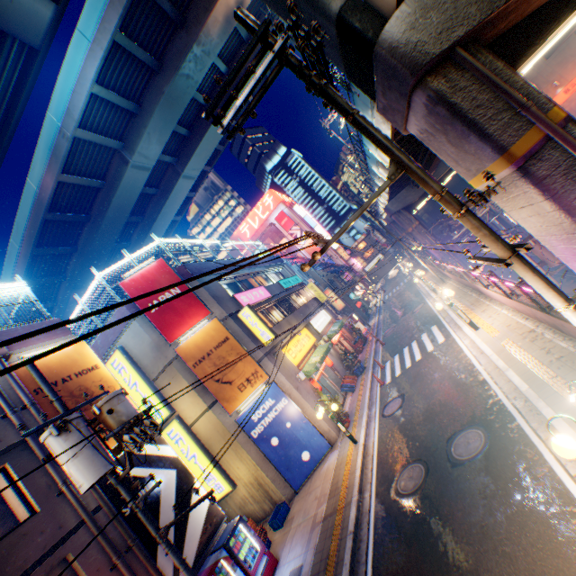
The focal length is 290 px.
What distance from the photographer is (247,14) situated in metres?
4.79

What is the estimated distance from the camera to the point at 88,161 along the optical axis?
21.1 metres

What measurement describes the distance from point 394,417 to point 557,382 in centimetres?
670

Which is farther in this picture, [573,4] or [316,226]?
[316,226]

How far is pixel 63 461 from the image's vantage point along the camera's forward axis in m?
6.46

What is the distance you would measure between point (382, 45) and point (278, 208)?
59.3 meters

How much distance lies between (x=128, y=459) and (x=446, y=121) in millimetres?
11857

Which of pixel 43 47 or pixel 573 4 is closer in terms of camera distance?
pixel 573 4

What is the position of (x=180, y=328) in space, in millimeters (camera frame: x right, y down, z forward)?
(-5625, 2095, 15062)

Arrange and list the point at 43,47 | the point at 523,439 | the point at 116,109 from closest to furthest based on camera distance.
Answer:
the point at 523,439
the point at 43,47
the point at 116,109

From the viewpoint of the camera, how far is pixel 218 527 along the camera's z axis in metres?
10.4

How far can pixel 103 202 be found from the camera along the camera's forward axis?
23578 mm

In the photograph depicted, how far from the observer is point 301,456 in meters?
14.1

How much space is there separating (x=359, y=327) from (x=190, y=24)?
92.3ft

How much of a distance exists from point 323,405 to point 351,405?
2.24m

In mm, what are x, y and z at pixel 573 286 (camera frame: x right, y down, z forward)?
(23130, -109, 23312)

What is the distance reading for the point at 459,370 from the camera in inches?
461

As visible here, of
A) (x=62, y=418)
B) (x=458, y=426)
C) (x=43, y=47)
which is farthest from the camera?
(x=43, y=47)

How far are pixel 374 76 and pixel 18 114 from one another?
20594mm

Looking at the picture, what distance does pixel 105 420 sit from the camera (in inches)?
302

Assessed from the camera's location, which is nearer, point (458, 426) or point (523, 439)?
point (523, 439)

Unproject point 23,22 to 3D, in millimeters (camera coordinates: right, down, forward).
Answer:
(-13070, -13159, 14250)

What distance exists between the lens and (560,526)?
16.7ft
